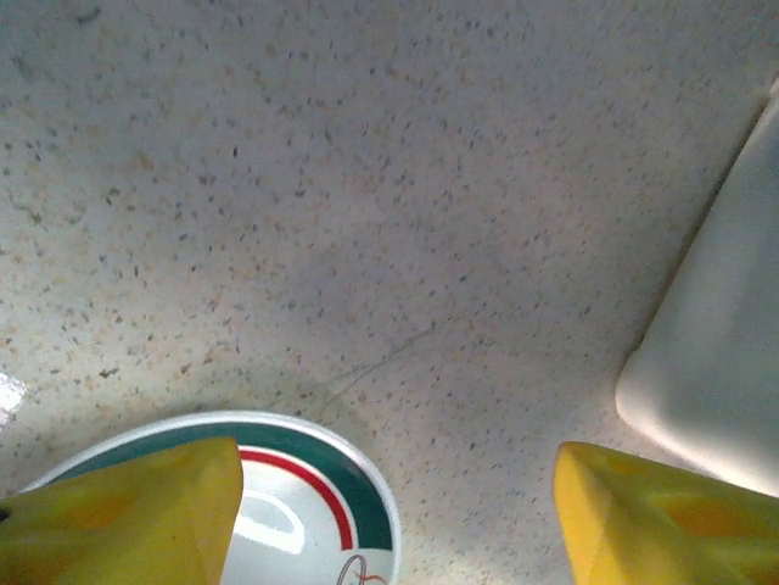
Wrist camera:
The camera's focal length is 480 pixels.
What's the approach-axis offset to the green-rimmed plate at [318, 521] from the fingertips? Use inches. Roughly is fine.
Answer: 3 inches
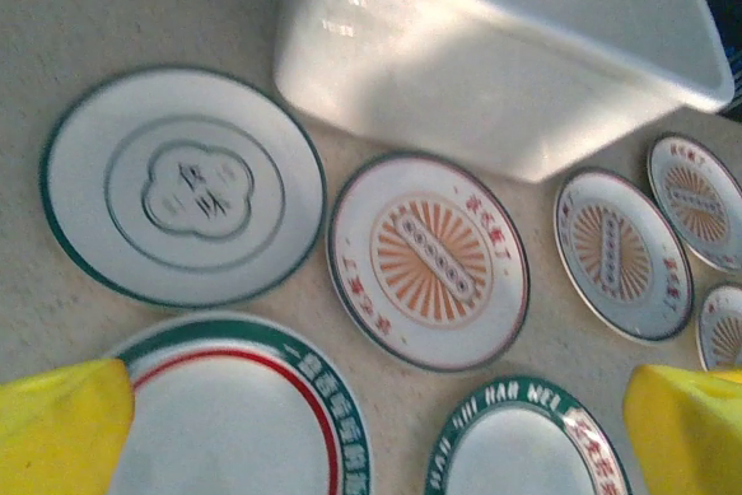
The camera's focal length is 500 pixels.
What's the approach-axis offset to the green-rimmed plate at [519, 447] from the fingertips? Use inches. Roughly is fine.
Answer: 7 inches
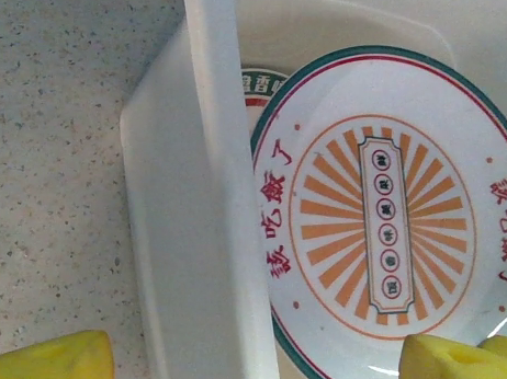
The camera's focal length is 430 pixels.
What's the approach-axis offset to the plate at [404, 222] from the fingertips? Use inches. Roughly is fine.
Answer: 5 inches
